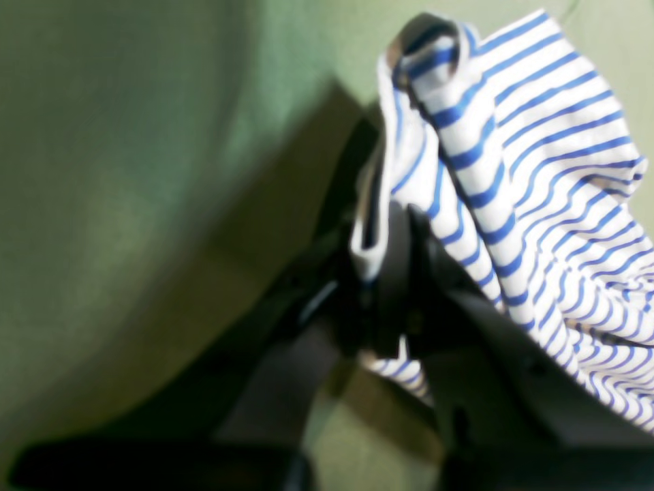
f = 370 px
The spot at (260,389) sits 2.5 inches from the camera.
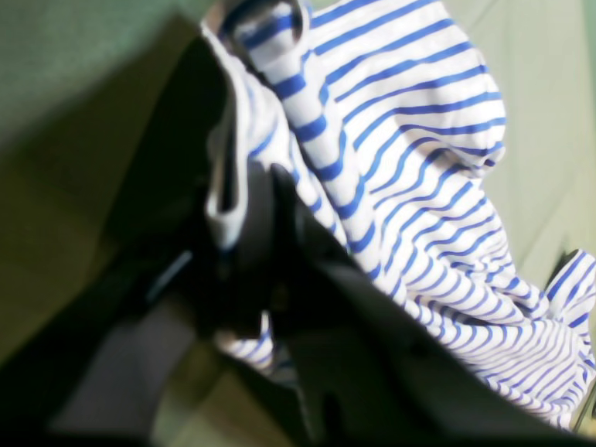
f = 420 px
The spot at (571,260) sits 20.9 inches from the camera.
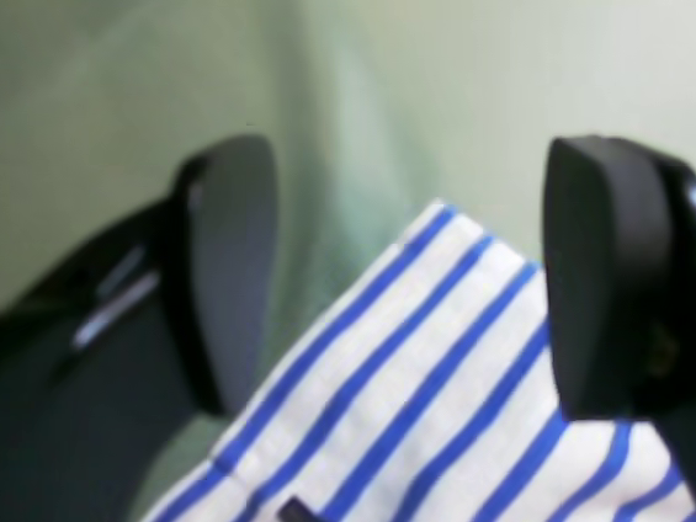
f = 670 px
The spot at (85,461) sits 3.1 inches from the camera.
